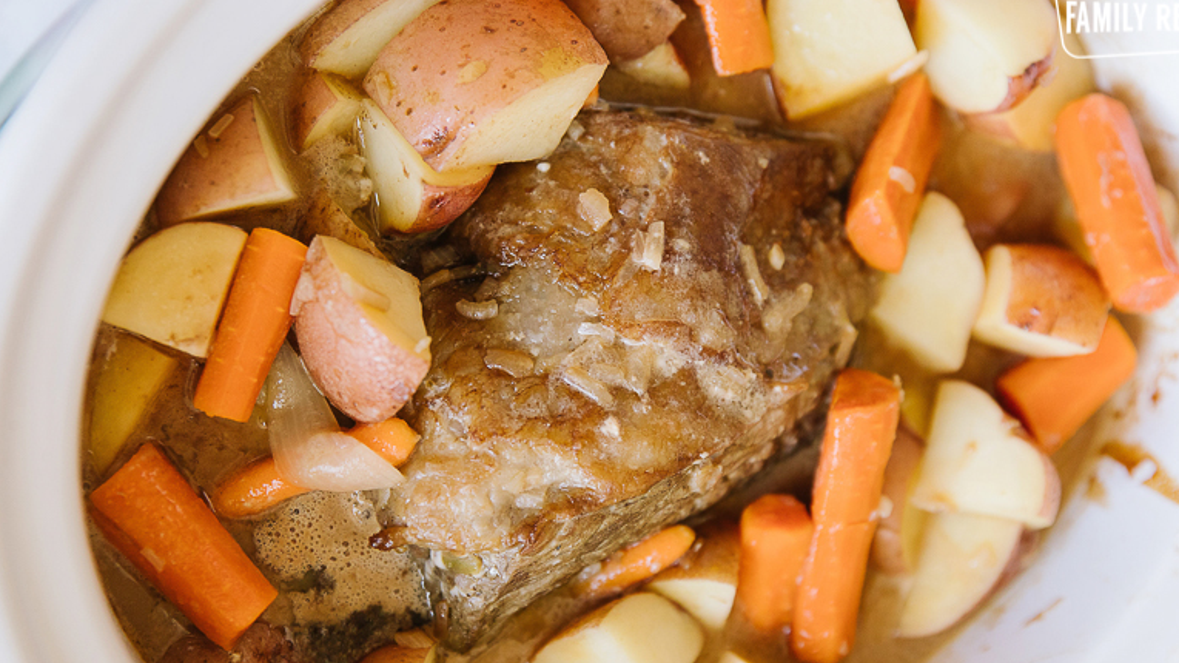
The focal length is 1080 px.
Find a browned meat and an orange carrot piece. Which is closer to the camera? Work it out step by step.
Browned meat: pixel (620, 347), depth ≈ 24.6 cm
Orange carrot piece: pixel (845, 514), depth ≈ 28.8 cm
Depths: 24.6 < 28.8
Answer: browned meat
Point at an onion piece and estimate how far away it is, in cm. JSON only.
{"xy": [316, 437], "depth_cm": 23.7}
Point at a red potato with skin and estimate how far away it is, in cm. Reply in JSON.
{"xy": [487, 76], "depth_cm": 22.4}
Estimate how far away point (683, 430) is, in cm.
24.8
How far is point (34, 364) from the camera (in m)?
0.186
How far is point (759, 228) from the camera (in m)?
0.268
